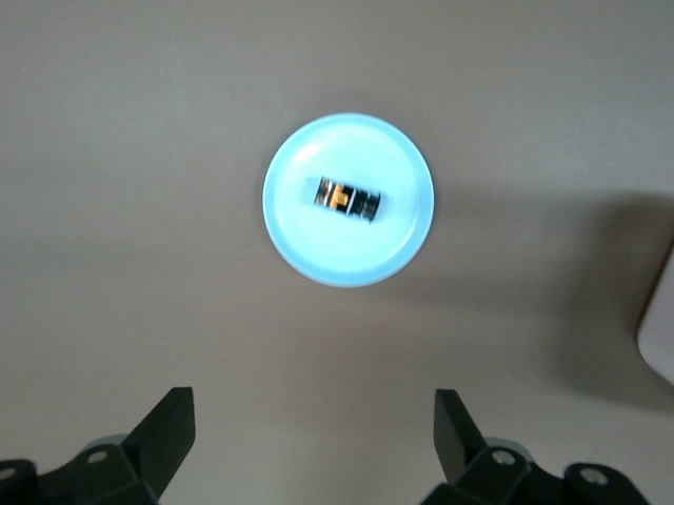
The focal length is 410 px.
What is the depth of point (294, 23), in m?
0.420
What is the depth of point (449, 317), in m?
0.491
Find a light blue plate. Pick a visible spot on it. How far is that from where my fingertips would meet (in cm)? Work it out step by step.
Where the fingertips would meet: pixel (314, 411), depth ≈ 16.4 cm
Light blue plate: pixel (359, 152), depth ≈ 44.2 cm
Ahead = object depth − fingertip depth = 44.2 − 16.4 = 27.8 cm
Right of the fingertips ≈ 3.1 cm
Down from the fingertips ≈ -17.6 cm
Distance = √(ahead² + right² + down²) = √(27.8² + 3.1² + (-17.6)²) = 33.0 cm
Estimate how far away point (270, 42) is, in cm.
42.5
